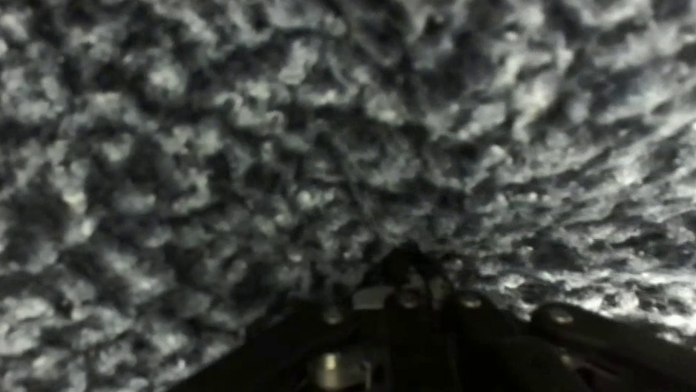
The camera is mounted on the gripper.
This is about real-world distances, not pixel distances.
Euclidean point (388, 352)–point (231, 355): 0.030 meters
point (606, 330) vs point (564, 295) nearer: point (606, 330)
dist point (606, 330) to point (533, 323): 0.014 meters
depth of point (576, 384): 0.094 meters
depth of point (388, 352): 0.101 meters
point (602, 341) camera depth: 0.114 meters
distance from point (576, 384) to point (602, 341): 0.024 meters
point (231, 355) camera distance: 0.104 meters
